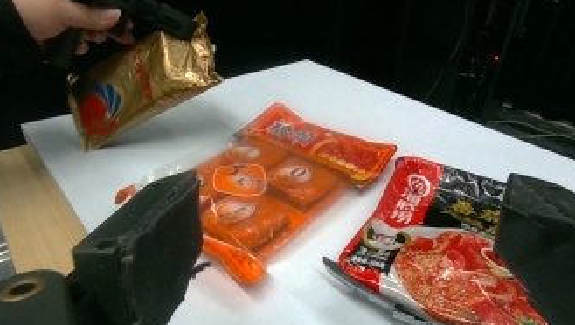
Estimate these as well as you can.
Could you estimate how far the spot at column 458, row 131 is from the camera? I'd say 51.9 cm.
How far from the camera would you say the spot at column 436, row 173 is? 37.9 cm from the camera.
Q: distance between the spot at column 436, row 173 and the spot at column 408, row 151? Close to 9.4 cm.
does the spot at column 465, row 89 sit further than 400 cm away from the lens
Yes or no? No
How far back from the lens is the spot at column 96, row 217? 35.8 cm from the camera.
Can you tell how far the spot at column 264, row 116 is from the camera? Approximately 50.9 cm.
